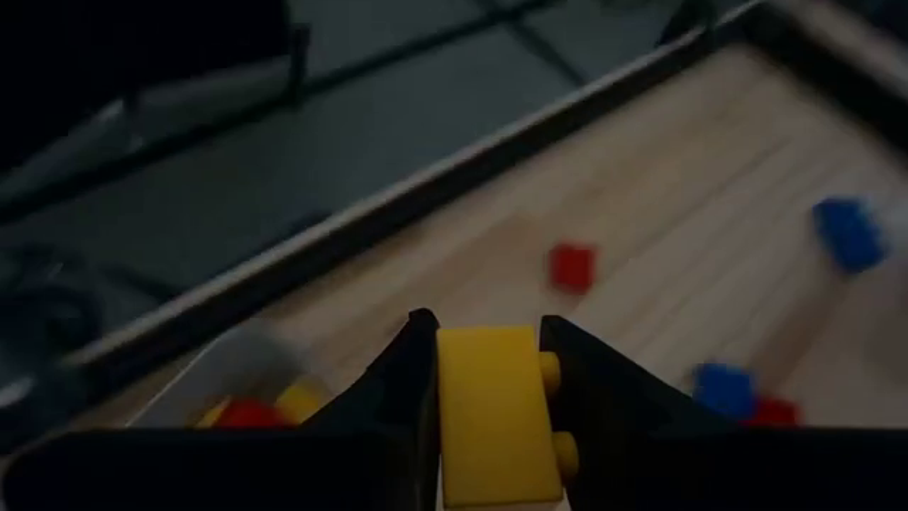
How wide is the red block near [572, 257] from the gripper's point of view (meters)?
0.034 meters.

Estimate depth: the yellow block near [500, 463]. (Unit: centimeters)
7.8 centimeters.

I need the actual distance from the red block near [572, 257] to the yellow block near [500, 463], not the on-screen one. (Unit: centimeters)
29.3 centimeters.

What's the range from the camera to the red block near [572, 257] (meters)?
0.357 meters.

